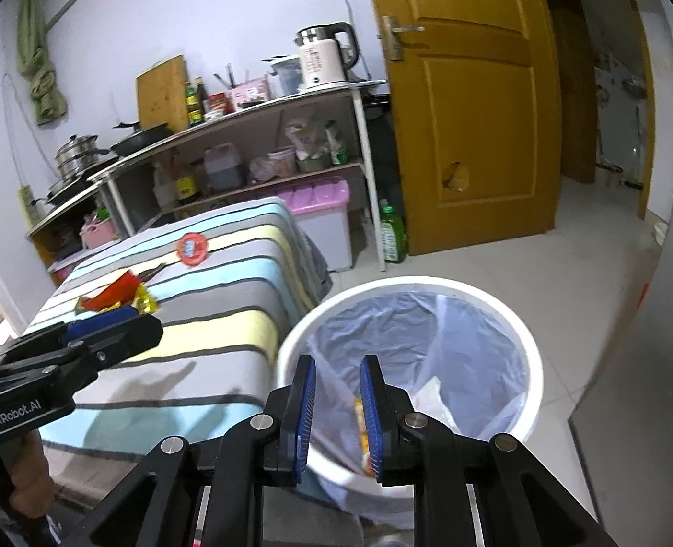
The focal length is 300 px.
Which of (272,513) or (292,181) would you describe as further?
(292,181)

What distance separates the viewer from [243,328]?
0.25 metres

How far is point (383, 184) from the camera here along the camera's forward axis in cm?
118.1

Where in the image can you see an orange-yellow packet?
[362, 430]

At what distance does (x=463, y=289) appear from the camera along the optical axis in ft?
0.99

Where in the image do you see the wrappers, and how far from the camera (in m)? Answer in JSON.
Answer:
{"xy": [117, 296], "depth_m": 0.280}

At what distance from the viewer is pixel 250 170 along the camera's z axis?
4.044ft

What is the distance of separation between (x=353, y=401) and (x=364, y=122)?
82.7 cm

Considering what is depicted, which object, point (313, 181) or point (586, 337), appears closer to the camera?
point (586, 337)

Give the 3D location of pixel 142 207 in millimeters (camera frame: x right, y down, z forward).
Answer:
(-891, -320, 1124)

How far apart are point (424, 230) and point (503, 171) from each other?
44.0 cm

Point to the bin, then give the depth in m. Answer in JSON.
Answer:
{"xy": [518, 334], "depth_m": 0.231}

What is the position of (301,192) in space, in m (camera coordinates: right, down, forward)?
(-0.146, -0.340, 1.197)

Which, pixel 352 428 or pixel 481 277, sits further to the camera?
pixel 481 277

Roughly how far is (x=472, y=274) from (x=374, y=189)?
1.642 ft

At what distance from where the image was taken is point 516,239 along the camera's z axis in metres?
1.23

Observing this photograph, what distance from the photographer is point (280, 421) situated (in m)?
0.08

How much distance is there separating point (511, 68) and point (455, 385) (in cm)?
119.9

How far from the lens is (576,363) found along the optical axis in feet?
2.08

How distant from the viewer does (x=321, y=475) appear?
0.544 feet
